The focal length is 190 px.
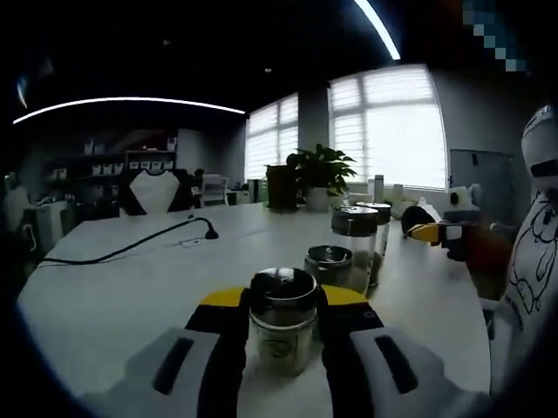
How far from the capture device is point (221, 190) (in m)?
2.931

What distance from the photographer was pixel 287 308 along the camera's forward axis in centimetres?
9.5

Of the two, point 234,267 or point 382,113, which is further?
point 382,113

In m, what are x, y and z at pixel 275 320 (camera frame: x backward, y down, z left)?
(-0.095, 0.068, 0.006)

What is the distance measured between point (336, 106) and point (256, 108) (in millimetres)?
2123

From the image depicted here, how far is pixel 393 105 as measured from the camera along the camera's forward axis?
190.3 cm

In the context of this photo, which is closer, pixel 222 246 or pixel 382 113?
pixel 222 246

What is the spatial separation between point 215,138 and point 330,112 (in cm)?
372.8

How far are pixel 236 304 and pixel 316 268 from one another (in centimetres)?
7.9

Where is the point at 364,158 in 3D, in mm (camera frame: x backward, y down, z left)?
(-2350, -681, -1118)

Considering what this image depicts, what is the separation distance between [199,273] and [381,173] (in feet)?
8.115

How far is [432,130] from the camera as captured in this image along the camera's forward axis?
1586mm

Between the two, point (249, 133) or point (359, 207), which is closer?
point (359, 207)

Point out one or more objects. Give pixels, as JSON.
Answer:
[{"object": "white round table", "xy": [114, 305]}]

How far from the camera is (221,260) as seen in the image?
1.103 feet

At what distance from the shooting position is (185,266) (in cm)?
29.4

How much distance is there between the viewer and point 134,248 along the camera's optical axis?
12.99 inches

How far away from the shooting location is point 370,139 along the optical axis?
2.242 m
